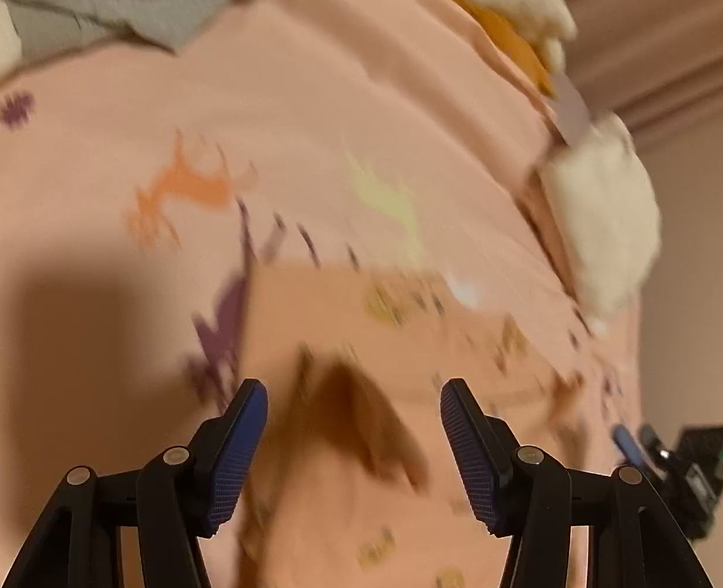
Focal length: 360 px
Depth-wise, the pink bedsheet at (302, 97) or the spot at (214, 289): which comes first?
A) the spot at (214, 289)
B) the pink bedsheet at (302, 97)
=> A)
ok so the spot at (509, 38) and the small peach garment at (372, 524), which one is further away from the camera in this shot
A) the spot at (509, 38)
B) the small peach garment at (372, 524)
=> A)
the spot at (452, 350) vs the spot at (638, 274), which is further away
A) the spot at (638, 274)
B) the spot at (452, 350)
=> A)
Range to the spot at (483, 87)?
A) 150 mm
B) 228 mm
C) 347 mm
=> C)
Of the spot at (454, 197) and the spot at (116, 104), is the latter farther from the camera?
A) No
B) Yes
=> A)
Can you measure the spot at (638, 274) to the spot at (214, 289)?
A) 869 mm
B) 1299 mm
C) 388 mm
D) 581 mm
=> D)
